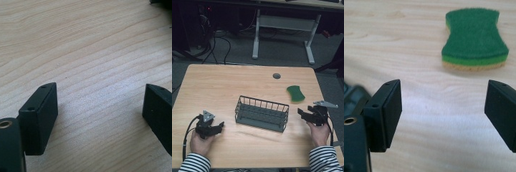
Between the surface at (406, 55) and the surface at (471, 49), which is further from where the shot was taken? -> The surface at (406, 55)
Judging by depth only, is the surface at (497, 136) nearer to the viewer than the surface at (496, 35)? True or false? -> True
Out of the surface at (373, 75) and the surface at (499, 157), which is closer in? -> The surface at (499, 157)
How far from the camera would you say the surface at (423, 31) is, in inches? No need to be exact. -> Approximately 10 inches
